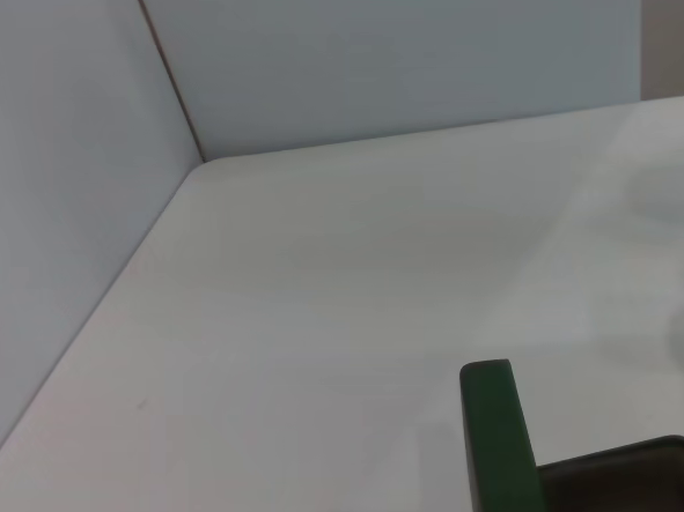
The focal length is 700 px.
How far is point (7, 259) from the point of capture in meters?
0.410

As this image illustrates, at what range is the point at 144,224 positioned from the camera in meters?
0.552

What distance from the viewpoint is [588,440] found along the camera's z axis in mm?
319

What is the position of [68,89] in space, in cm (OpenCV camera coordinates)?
(-18.0, -11.0, 46.9)

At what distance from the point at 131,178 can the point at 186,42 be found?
122 mm

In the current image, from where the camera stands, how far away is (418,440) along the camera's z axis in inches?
13.44

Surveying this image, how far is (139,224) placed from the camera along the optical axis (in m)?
0.544

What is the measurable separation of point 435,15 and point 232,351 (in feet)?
0.955

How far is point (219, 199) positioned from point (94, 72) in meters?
0.138

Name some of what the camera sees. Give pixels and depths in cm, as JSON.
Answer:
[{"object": "pale wall", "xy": [384, 53], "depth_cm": 55.1}]

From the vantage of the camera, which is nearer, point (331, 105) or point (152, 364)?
point (152, 364)

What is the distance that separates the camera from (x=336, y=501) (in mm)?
326

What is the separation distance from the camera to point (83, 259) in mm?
478

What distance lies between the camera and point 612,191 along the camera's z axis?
468mm

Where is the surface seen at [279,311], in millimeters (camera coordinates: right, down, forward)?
(-40, 35, 446)

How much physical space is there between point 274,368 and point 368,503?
0.110 m
